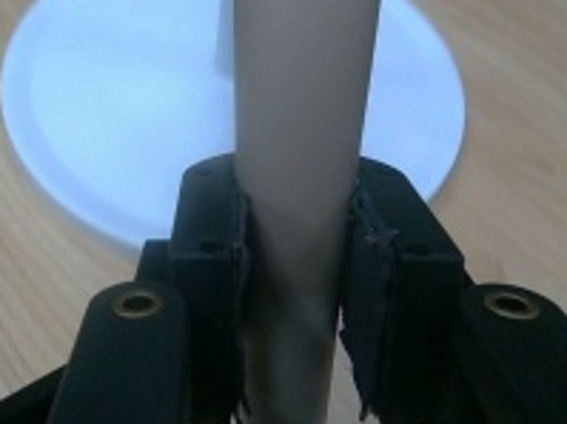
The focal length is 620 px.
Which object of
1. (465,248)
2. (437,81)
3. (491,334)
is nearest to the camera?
(491,334)

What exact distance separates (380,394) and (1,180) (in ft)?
0.667

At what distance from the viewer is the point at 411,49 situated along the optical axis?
29.9 cm

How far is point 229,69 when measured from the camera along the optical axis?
0.273 meters

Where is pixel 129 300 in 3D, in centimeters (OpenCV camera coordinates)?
(-1.9, 1.1, 7.3)

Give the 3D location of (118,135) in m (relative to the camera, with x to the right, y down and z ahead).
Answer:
(-0.068, -0.032, 0.247)

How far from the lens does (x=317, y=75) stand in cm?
7.6

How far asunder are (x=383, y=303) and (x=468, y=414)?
1.6 cm

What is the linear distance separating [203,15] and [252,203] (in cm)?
22.8

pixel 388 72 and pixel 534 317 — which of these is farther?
pixel 388 72

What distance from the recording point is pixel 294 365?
0.100 metres

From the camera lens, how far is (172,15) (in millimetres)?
291

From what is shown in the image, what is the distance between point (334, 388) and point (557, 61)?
0.697ft

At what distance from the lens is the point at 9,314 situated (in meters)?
0.210

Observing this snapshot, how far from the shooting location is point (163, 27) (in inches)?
11.28

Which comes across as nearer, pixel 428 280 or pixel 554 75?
pixel 428 280

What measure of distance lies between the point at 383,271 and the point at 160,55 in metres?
0.223

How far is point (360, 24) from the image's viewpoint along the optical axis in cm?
7.5

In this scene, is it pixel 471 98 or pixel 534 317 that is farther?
pixel 471 98

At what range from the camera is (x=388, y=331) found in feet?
0.263

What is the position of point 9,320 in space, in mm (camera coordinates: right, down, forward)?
(-95, 38, 209)

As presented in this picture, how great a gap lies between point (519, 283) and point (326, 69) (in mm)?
196

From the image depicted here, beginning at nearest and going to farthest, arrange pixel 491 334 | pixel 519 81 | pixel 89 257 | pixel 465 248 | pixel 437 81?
pixel 491 334, pixel 89 257, pixel 465 248, pixel 437 81, pixel 519 81
